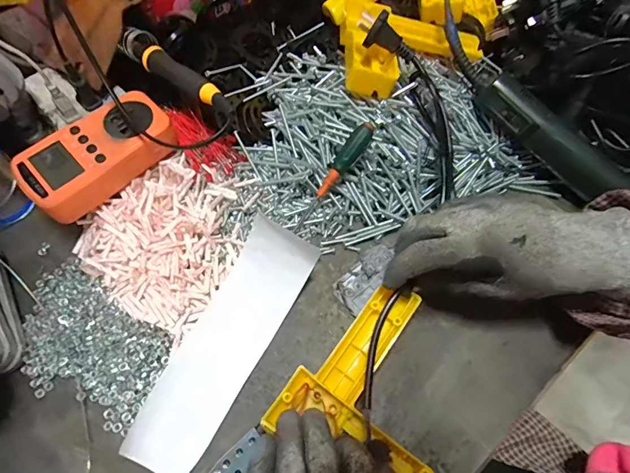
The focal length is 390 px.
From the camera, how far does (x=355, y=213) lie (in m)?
0.377

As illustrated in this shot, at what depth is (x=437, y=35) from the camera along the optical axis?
16.22 inches

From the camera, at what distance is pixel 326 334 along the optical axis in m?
0.336

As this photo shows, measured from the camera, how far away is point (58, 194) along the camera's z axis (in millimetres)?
310

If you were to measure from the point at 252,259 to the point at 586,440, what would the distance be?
1.114 m

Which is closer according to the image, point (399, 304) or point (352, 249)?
point (399, 304)

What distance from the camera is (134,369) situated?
1.014ft

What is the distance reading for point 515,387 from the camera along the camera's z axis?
1.063ft

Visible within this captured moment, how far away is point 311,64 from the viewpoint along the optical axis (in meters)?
0.415

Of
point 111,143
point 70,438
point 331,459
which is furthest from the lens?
point 111,143

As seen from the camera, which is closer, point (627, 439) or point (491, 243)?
point (491, 243)

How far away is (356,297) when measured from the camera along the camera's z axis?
0.349 metres

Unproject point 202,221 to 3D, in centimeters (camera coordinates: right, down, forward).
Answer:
(-10.2, -1.4, 35.5)

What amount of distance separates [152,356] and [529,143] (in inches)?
15.75

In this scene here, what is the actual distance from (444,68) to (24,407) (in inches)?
18.93

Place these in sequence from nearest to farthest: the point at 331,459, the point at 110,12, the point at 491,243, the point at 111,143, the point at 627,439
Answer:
the point at 331,459 < the point at 491,243 < the point at 111,143 < the point at 110,12 < the point at 627,439

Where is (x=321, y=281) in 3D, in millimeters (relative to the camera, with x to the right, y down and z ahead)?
(6, 41, 355)

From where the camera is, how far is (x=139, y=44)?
1.308 feet

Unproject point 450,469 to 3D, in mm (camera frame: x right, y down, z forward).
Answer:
(99, 171, 291)

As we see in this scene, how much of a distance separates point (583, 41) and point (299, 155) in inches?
11.64

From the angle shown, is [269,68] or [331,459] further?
[269,68]

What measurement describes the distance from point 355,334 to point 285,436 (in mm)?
95

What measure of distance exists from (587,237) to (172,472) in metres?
0.332
